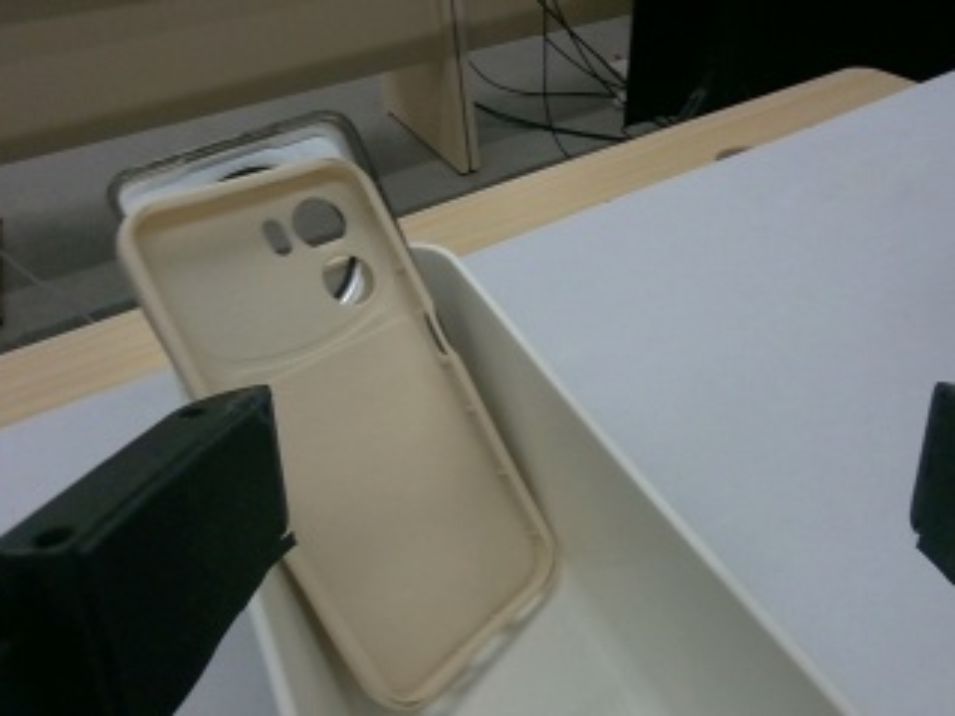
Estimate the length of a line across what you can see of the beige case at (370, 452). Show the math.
Physical span ≈ 17.1 cm
Opposite edges: (223, 184), (479, 649)
Apparent span = √((479 − 223)² + (649 − 184)²) = 531 px
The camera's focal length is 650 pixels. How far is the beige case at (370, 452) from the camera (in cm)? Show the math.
Distance from the camera = focal length × physical span ÷ apparent span = 650 × 17.1 ÷ 531 = 20.9 cm
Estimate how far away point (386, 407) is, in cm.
21.9
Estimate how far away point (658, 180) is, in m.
0.499
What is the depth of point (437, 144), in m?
1.880
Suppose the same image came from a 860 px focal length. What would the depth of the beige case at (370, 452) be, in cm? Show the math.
Distance from the camera = focal length × physical span ÷ apparent span = 860 × 17.1 ÷ 531 = 27.7 cm
